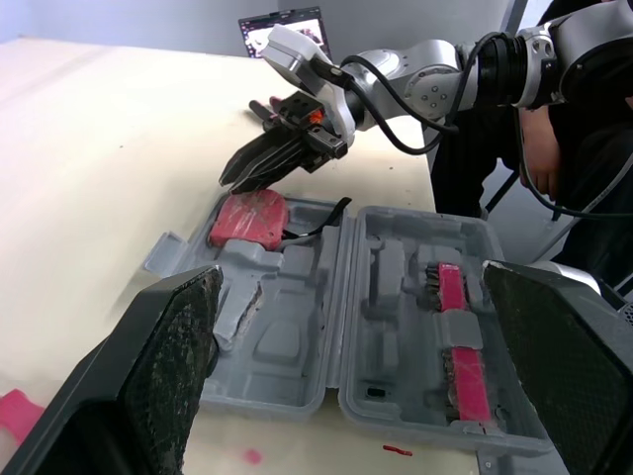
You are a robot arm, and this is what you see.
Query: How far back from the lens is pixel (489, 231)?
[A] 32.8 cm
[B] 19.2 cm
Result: A
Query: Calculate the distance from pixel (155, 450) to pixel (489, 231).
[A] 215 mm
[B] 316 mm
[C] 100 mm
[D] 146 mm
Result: B
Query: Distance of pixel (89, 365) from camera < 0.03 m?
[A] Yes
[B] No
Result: B
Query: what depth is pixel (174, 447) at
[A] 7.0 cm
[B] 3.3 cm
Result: A
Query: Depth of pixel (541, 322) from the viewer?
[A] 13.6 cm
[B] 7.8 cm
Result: B
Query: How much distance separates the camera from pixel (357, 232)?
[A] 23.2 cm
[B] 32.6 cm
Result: B
